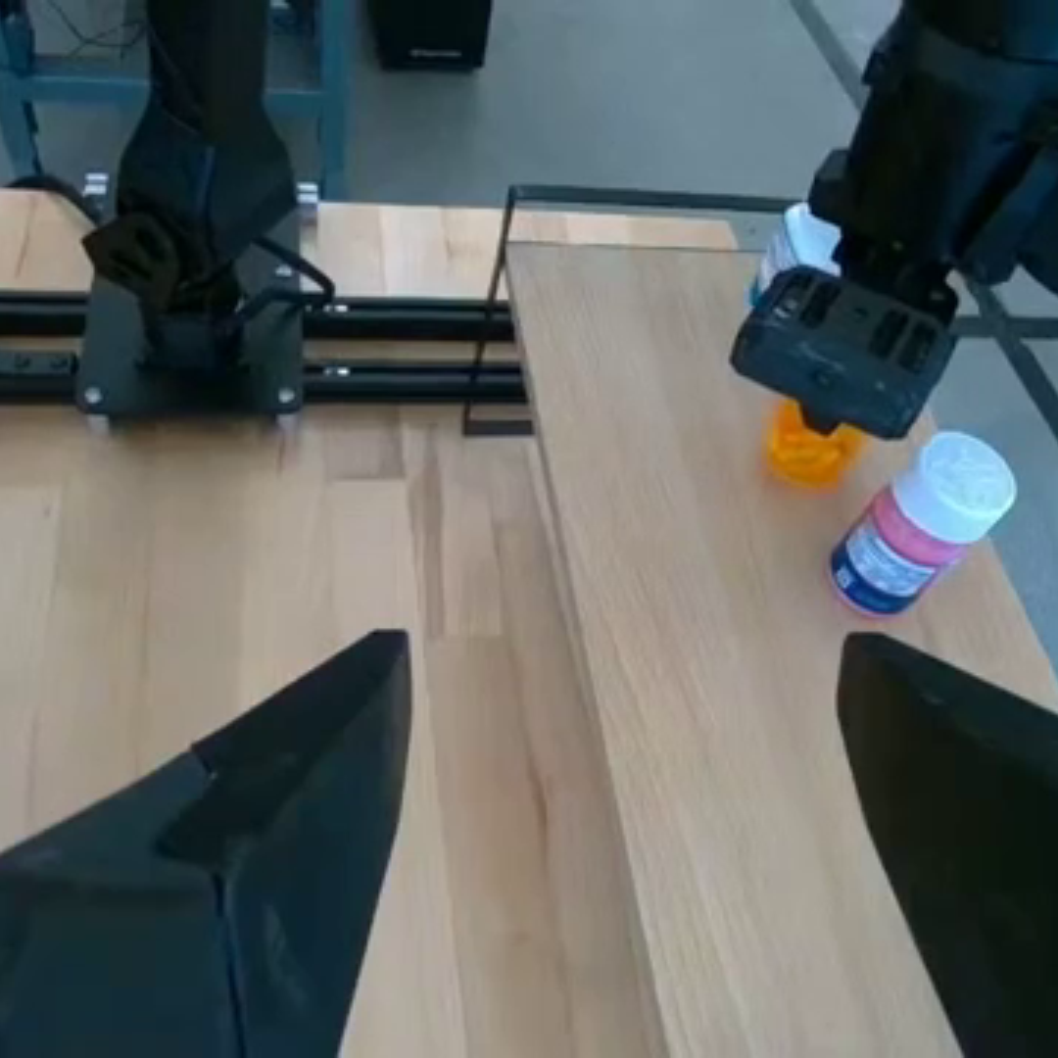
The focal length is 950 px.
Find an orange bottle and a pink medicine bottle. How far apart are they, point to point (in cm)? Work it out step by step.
Orange bottle: at (809, 456), depth: about 40.3 cm
Pink medicine bottle: at (933, 512), depth: about 33.8 cm
Gap in the image plane: about 3.5 cm
Depth gap = 40.3 - 33.8 = 6.5 cm
Total distance = sqrt(gap in the image plane^2 + depth gap^2) = sqrt(3.5^2 + 6.5^2) = 7.4 cm
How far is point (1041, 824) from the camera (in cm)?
6.9
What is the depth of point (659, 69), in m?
2.25
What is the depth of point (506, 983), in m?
0.42
